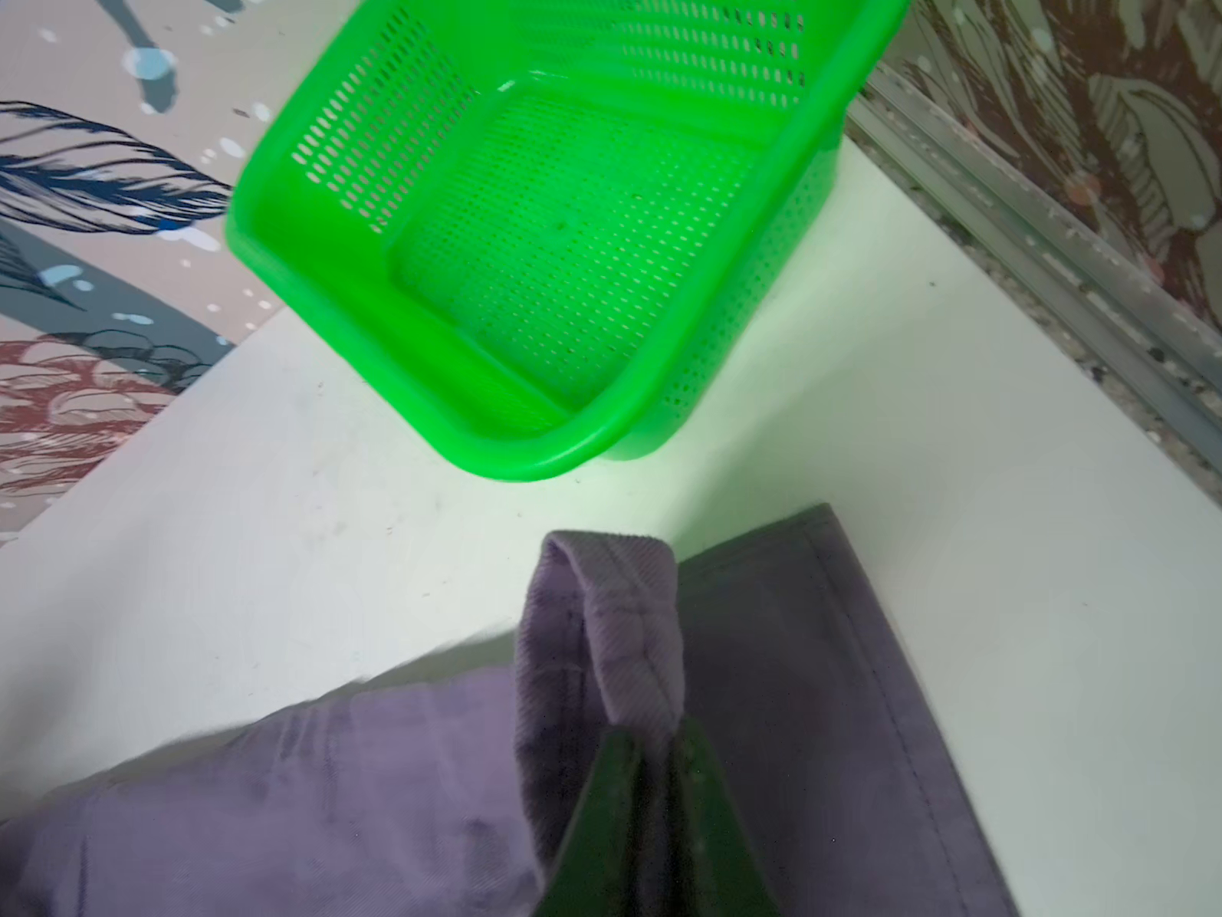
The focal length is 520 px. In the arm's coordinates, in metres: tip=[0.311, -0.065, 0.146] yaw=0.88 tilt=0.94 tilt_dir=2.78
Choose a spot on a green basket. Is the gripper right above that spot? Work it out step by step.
Green basket: pixel (536, 186)
Going straight down, the gripper lands at: (790, 721)
Offset right in the image: about -0.144 m
Offset up in the image: about 0.319 m
Image right, in the arm's axes = (cos(yaw), sin(yaw)) = (cos(0.88), sin(0.88)) = (0.637, 0.771)
Image up, in the arm's axes = (-sin(yaw), cos(yaw)) = (-0.771, 0.637)
Move = offset right * image right + offset up * image up = -0.144 * (0.637, 0.771) + 0.319 * (-0.771, 0.637) = (-0.338, 0.092) m
Target = tip + move = (0.311, -0.065) + (-0.338, 0.092) = (-0.027, 0.027) m
Distance to move = sqrt((-0.338)^2 + 0.092^2) = 0.350 m
Lined up (within 0.02 m)? 0.350 >= 0.02, so no
